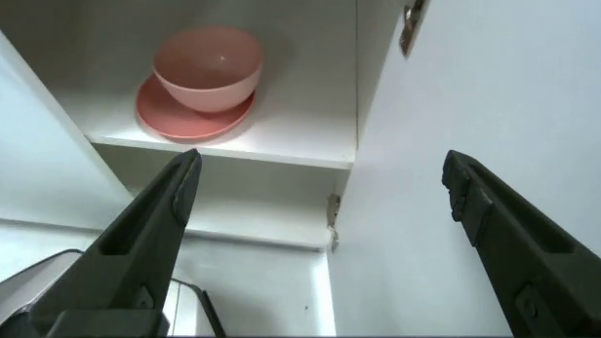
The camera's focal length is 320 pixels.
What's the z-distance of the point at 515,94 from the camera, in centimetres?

Around 13.4 cm

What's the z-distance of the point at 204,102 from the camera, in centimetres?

Around 37.4 cm

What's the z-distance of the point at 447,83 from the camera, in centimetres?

Around 19.0 cm

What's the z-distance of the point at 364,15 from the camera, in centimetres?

Around 53.2 cm

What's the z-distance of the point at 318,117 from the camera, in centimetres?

Around 43.6 cm

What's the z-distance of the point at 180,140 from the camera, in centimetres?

Around 40.6 cm

